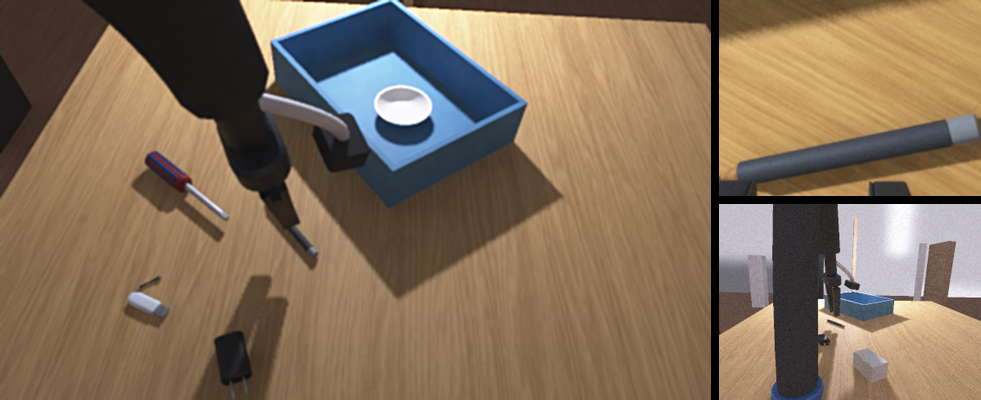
Input: What depth does the camera see the pen at <859, 150> at? Spell it out.
Output: fourteen centimetres
Input: is point <953, 17> further away than 20 centimetres from cam
(yes/no)
Output: no
Input: the depth at point <968, 101>? Spell it out.
Output: fourteen centimetres
